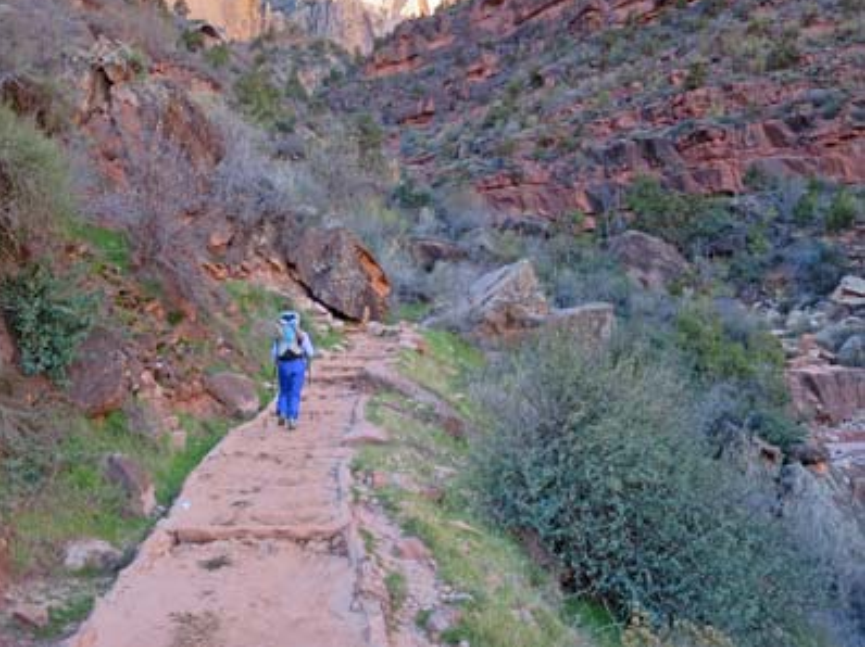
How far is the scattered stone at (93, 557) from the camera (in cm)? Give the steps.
Edge pixels: (63, 555), (123, 555)
Real span ~ 35.2 cm
Span in the image = 123 - 63 = 60 px
Focal length ~ 770 px
Depth = focal length * real span / span in the image = 770 * 35.2 / 60 = 451.7 cm
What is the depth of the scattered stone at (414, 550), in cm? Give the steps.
Edge pixels: (394, 548), (429, 551)
Real span ~ 21.7 cm
Span in the image = sqrt((429 - 394)**2 + (551 - 548)**2) = 35 px
Depth = focal length * real span / span in the image = 770 * 21.7 / 35 = 477.4 cm
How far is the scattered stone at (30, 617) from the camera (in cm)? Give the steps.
Edge pixels: (9, 613), (50, 616)
Real span ~ 19.8 cm
Span in the image = sqrt((50 - 9)**2 + (616 - 613)**2) = 41 px
Depth = focal length * real span / span in the image = 770 * 19.8 / 41 = 371.9 cm
